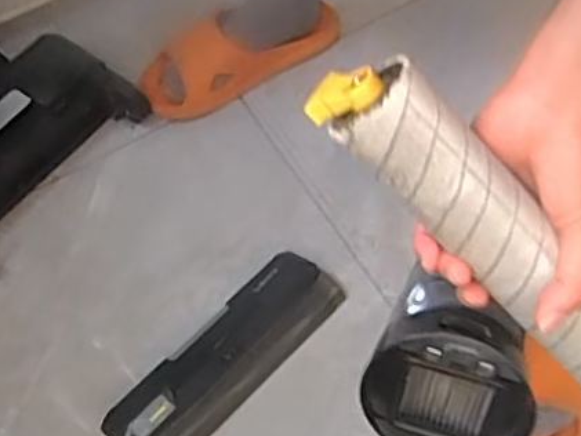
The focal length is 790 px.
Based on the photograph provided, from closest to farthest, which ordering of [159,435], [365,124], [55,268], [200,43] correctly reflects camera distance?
1. [365,124]
2. [159,435]
3. [55,268]
4. [200,43]

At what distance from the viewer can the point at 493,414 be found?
43.6 centimetres

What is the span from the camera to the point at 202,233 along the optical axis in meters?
0.832

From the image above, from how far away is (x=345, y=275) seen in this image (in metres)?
0.805

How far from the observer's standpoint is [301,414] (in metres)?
0.739

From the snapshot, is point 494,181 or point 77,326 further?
point 77,326

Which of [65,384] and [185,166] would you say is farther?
[185,166]

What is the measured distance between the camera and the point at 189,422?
72.4cm

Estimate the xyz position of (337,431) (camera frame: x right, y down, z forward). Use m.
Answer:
(0.043, 0.196, 0.728)

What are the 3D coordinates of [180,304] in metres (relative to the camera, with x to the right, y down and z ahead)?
(-0.110, 0.086, 0.788)

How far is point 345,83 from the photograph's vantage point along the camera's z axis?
15.25 inches

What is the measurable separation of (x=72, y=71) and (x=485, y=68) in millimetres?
457

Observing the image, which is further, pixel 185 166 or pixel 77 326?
pixel 185 166

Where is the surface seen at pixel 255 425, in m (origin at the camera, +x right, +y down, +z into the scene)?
(-0.032, 0.193, 0.735)

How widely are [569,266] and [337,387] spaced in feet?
1.282

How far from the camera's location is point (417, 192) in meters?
0.384

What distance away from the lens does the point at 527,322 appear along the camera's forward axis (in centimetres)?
41.6

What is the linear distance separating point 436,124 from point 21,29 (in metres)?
0.754

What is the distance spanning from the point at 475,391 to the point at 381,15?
63.5cm

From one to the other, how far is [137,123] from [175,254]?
175 mm

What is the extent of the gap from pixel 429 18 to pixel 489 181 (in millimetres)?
611

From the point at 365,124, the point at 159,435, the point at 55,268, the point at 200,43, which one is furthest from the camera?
the point at 200,43

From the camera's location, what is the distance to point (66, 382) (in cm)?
75.0
